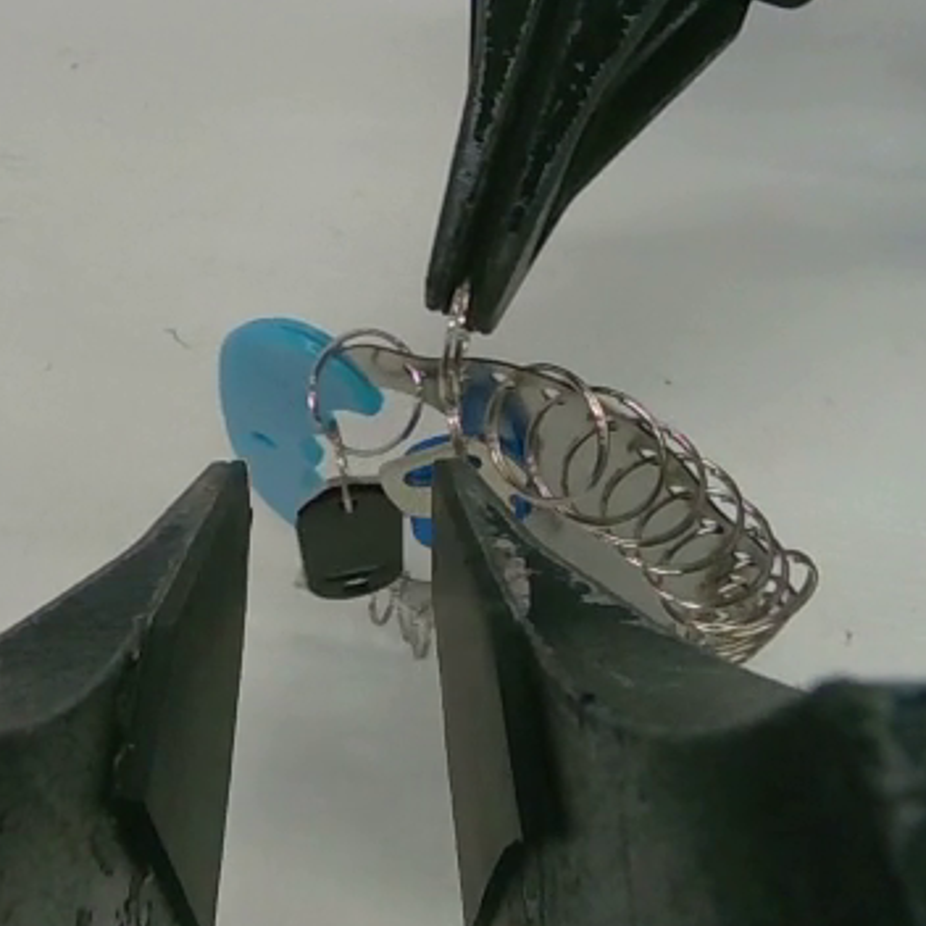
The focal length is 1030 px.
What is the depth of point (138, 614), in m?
0.090
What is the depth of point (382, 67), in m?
0.523
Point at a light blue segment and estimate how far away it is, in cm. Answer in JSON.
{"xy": [269, 398], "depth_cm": 20.3}
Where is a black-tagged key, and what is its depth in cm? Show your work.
Pixel: (345, 540)
Opposite edges: (298, 539), (401, 539)
Span in pixels = 401 - 298 = 103 px
Actual span ~ 1.9 cm
Distance = focal length * actual span / span in pixels = 1030 * 1.9 / 103 = 19.0 cm
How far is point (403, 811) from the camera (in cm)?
29.7
